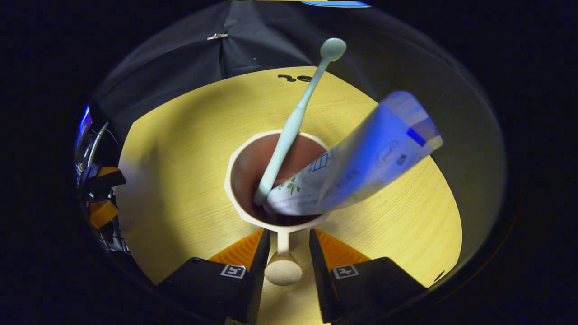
Q: Find the distance between the spot at pixel column 282, row 95 and the spot at pixel column 226, row 263. Answer in centimeters.
A: 37
Q: Find the distance between the spot at pixel column 268, row 125 and the spot at pixel column 267, row 68. Answer in centimeters.
A: 51
Q: Find the distance between the spot at pixel column 235, row 229 and the spot at pixel column 207, row 245. Answer in centimeters.
A: 6
Q: Is the spot at pixel column 282, row 95 or is the spot at pixel column 207, row 245 the farther one from the camera?
A: spot at pixel column 282, row 95
Q: does the spot at pixel column 267, row 68 sit further than 20cm away from the lens
A: Yes.
Q: How far is the spot at pixel column 263, row 67 from me, looking through this camera, in centimeters?
A: 52
